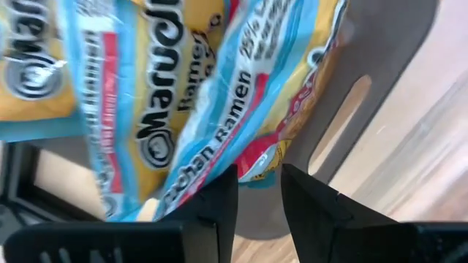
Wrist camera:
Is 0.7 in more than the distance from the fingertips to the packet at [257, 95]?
no
